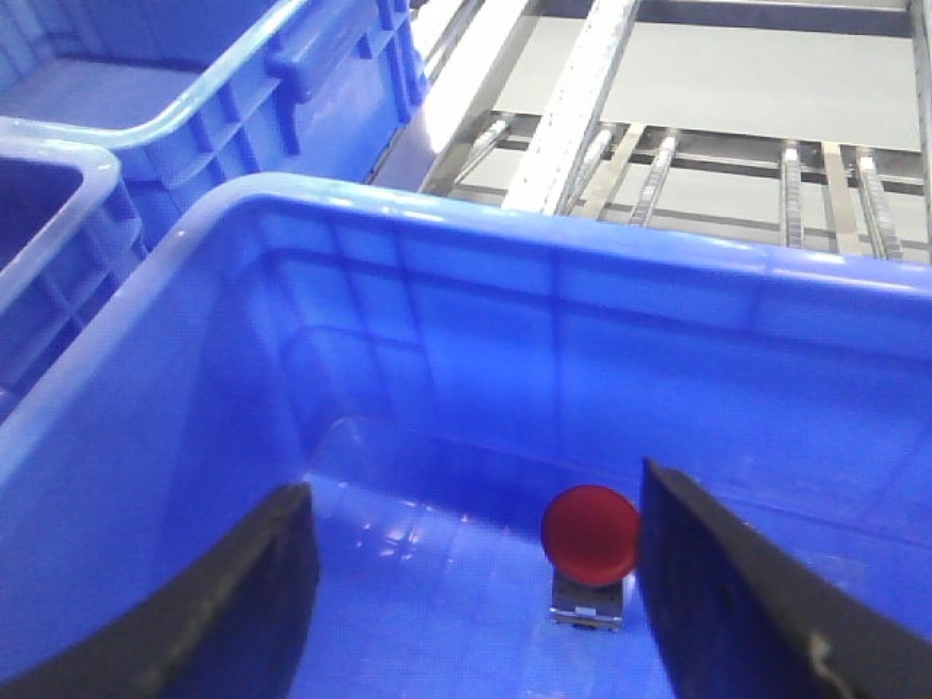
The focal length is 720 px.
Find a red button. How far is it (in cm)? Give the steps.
Pixel: (590, 524)
Edges: (590, 485), (590, 586)
Size in the image = 586 - 485 = 101 px
True size: about 3.7 cm
Distance from the camera = focal length * true size / size in the image = 720 * 3.7 / 101 = 26.4 cm
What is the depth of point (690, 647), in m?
0.095
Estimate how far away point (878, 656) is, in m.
0.065
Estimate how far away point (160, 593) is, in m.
0.082
